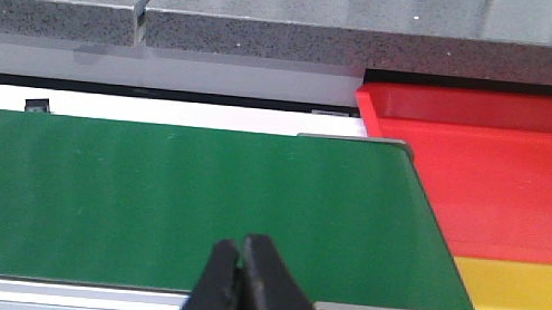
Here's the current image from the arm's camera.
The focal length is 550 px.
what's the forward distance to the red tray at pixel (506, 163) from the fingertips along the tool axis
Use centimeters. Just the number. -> 35.9
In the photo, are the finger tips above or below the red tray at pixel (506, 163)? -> below
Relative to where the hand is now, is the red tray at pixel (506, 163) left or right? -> right
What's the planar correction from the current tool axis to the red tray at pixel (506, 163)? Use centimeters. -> right by 23.4; down by 13.0
